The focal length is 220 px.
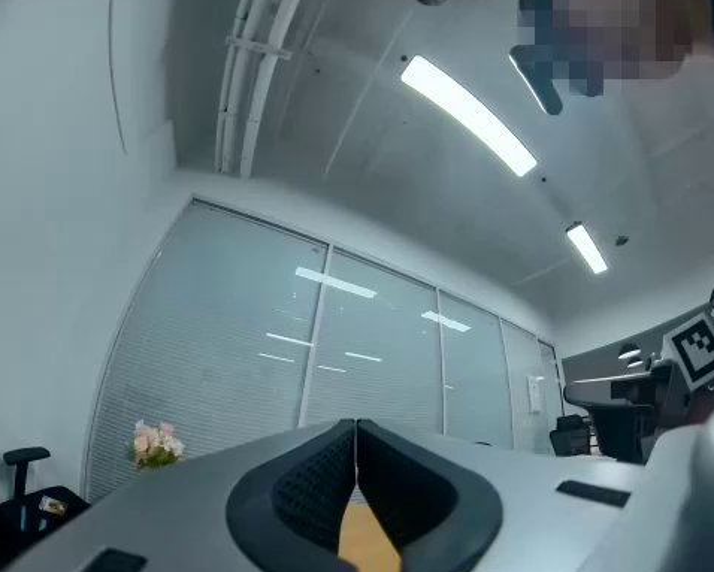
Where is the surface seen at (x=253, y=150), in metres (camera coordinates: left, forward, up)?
(0.739, 1.452, 1.002)

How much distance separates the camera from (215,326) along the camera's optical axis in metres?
1.102

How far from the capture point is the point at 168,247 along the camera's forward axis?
1.147 metres

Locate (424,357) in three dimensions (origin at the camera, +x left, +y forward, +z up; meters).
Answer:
(-0.535, 1.664, -0.555)

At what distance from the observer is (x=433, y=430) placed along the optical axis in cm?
140.2

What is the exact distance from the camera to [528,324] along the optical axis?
2910 millimetres

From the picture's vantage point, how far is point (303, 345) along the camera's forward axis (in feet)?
4.226

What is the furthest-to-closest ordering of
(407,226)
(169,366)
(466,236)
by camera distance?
(466,236) > (407,226) > (169,366)

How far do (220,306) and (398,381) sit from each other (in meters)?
1.235

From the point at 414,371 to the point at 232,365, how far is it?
122.4 centimetres

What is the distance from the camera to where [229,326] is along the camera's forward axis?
113.7 centimetres

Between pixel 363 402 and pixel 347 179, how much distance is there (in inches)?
80.56

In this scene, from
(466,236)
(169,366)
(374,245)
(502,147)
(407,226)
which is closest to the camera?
(169,366)

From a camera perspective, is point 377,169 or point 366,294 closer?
point 366,294

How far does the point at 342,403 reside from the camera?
122.1 centimetres

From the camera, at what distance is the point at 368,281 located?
1747mm

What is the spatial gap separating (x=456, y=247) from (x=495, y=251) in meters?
0.911

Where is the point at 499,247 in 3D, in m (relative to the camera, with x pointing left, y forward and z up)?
(-2.076, 3.003, 0.607)

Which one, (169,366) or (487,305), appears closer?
(169,366)

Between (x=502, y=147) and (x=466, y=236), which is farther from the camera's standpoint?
(x=466, y=236)

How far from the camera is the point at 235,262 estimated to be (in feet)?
4.337

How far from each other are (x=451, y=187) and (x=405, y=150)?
27.60 inches

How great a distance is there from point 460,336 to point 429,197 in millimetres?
1658
